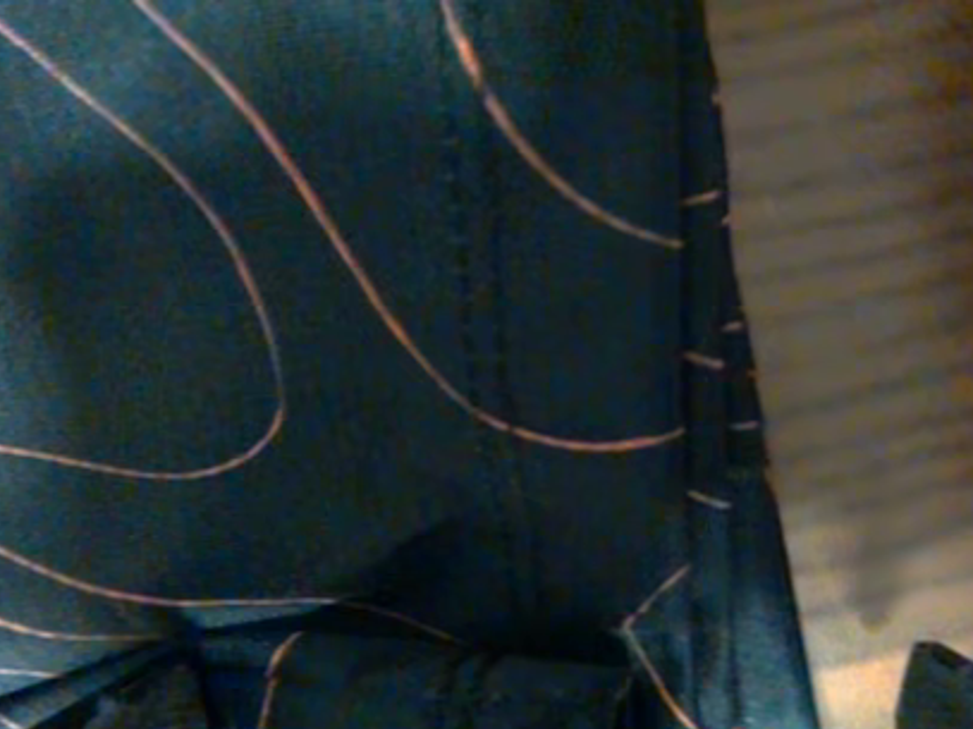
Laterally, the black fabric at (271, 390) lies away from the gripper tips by 3 centimeters to the left.
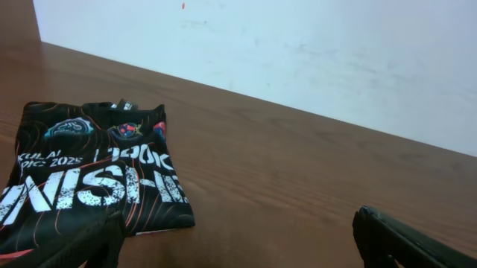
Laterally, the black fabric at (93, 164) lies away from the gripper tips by 16 centimeters to the left.
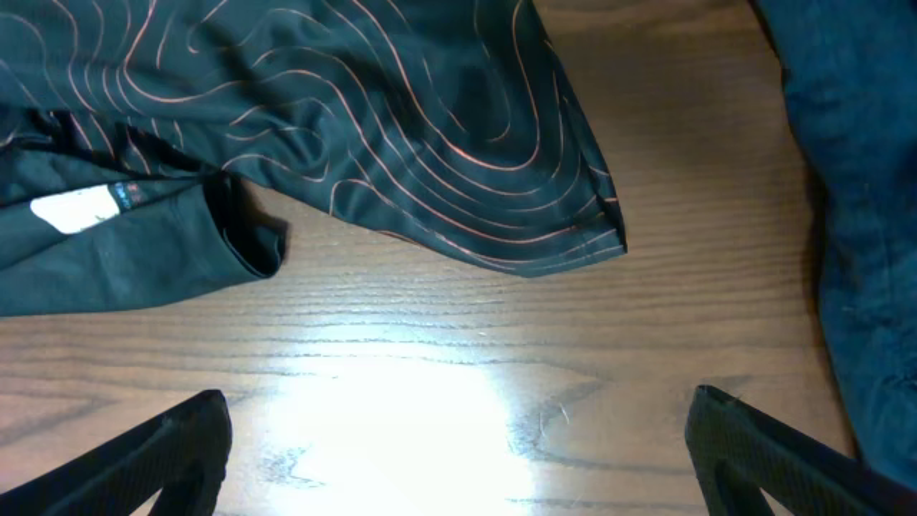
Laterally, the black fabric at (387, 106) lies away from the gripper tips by 4 centimeters to the left.
